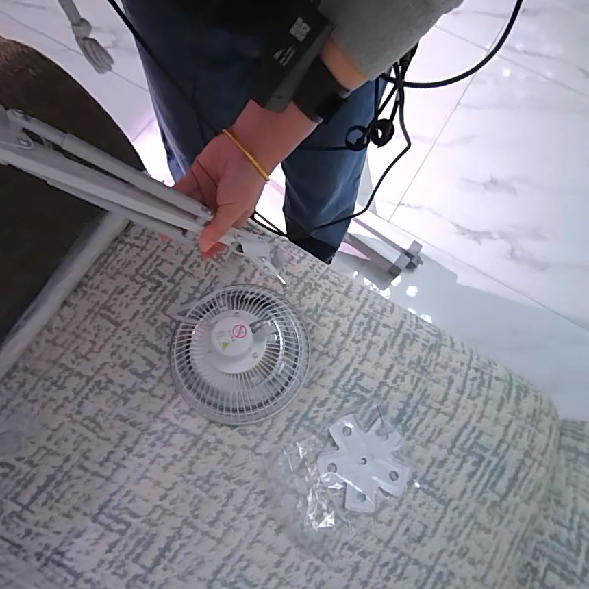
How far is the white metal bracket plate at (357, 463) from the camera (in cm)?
51.5
